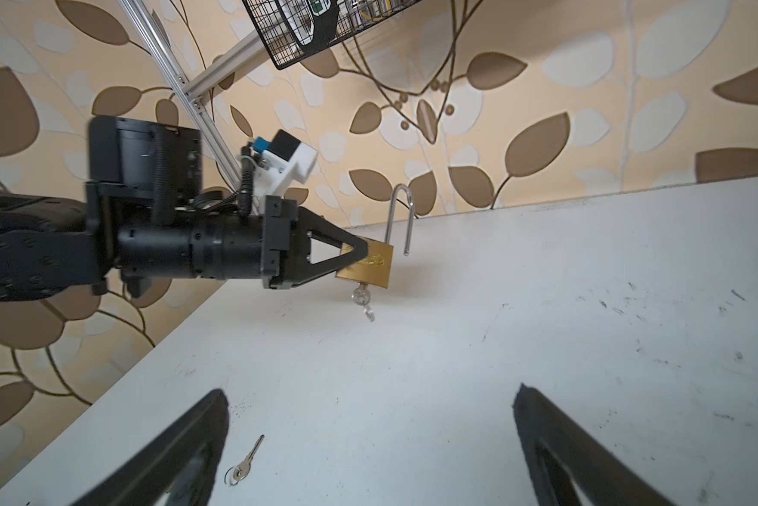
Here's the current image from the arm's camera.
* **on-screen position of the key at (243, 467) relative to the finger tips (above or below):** below
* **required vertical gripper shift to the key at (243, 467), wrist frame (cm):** down 26.0
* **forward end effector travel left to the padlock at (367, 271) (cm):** 19.4
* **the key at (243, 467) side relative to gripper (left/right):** left
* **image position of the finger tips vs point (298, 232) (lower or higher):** lower
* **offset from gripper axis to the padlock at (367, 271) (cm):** left 0.3 and down 7.6
